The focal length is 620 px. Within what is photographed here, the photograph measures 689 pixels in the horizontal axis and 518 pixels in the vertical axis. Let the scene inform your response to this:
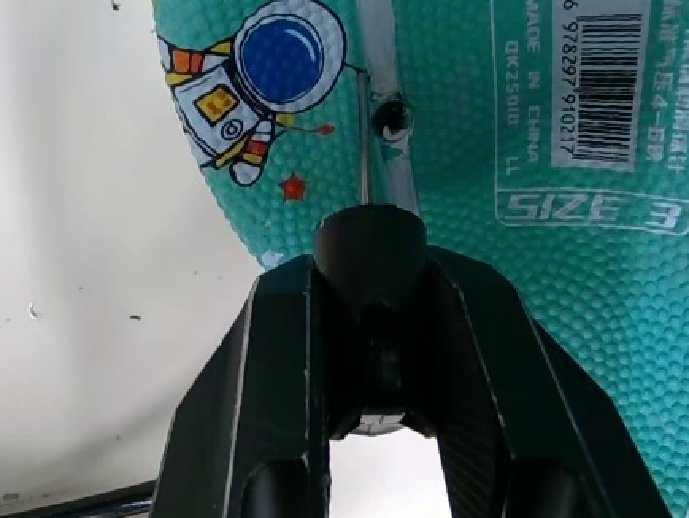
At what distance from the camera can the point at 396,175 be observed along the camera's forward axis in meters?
0.113

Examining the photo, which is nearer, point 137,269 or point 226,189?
point 226,189

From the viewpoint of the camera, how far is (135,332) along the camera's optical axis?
0.521ft

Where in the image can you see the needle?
(365, 158)

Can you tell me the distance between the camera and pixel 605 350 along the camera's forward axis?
0.378 ft

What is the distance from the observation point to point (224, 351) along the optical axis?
0.074 meters

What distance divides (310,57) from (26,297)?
90mm

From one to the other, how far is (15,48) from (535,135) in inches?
3.94

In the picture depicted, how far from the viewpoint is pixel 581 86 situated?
0.099m

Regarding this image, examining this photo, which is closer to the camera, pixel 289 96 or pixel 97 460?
pixel 289 96

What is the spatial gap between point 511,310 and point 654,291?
46 mm

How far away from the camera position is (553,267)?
11.4 centimetres

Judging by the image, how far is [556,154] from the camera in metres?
0.106

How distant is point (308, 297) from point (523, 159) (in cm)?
5.0

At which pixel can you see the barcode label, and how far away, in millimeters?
(586, 80), 98 millimeters

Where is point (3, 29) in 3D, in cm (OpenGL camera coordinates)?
(-6.6, 4.5, -11.5)

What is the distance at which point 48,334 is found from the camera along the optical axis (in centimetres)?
14.8

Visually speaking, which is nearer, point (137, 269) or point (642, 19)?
point (642, 19)

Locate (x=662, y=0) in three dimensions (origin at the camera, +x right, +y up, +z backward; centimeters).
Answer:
(4.5, 3.6, -8.8)
